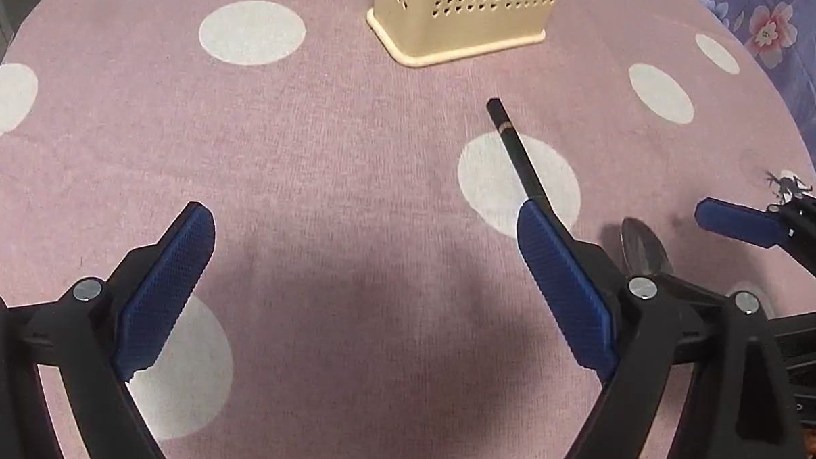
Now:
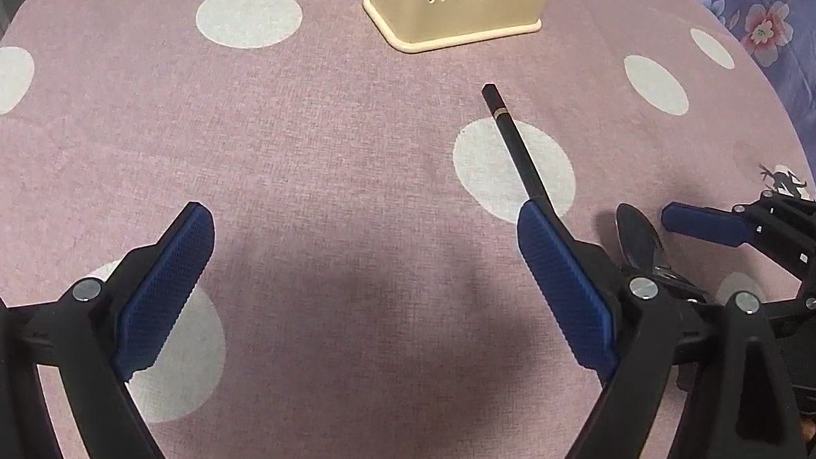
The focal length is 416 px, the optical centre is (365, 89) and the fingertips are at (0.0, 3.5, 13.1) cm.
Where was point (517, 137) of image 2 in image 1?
[522, 151]
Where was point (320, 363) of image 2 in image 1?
[328, 380]
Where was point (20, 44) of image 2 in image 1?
[23, 61]
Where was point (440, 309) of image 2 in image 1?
[446, 326]
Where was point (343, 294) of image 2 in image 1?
[349, 313]
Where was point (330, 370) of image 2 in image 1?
[338, 387]
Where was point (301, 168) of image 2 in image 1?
[306, 187]
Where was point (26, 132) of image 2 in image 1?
[31, 151]
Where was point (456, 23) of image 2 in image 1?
[460, 36]
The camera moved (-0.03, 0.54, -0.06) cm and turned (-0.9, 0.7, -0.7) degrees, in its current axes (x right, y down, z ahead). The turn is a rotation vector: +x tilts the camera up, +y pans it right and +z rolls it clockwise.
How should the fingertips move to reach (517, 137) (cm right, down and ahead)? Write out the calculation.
Same point in image 1: (522, 151)
Lens distortion: small
Without the rotation = (522, 151) rotated by (0.9, -0.7, 0.7) degrees = (515, 146)
Parallax in y = 146 - 137 = 9 px, too small to triangulate
Estimated depth ≈ 21.4 cm
Right of the camera ≈ 8.3 cm
Down from the camera ≈ 2.6 cm
From the fingertips = (right, down, depth) - fingertips = (8.3, 2.6, 21.4) - (0.0, 3.5, 13.1) = (8.3, -0.9, 8.3) cm
Is that point where the fingertips would close? no
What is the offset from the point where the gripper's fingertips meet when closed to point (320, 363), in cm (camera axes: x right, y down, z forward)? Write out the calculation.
Same point in image 1: (328, 380)
Lens distortion: too large to triangulate
Estimated depth ≈ 12.8 cm
Right of the camera ≈ -1.7 cm
Down from the camera ≈ 10.1 cm
From the fingertips = (right, down, depth) - fingertips = (-1.7, 10.1, 12.8) - (0.0, 3.5, 13.1) = (-1.7, 6.6, -0.3) cm
Is that point where the fingertips would close? no
